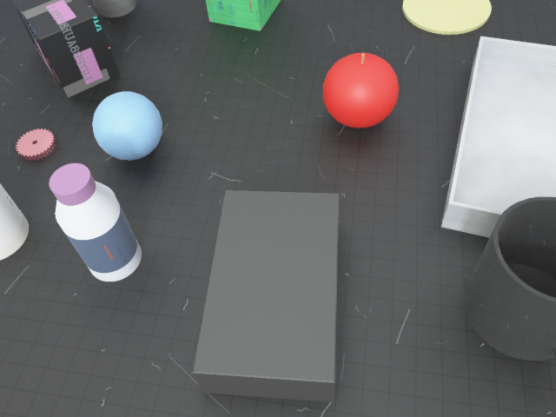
Let me know the depth of pixel [255, 343].
A. 0.382 m
B. 0.751 m
A
What distance is there between the gear at pixel [36, 144] and pixel [158, 135]?
A. 0.080 m
B. 0.141 m
C. 0.247 m
B
Report the point-to-point distance between the box at pixel [69, 42] and the bottle at pixel [95, 223].
A. 0.263 m
B. 0.161 m
A
Measure pixel [255, 343] to pixel [61, 49], straight line.
A. 0.218 m
B. 0.388 m
B
Looking at this photo, what's the depth of the bottle at pixel [95, 223]?
A. 0.065 m
B. 0.220 m
C. 0.120 m
D. 0.407 m
D
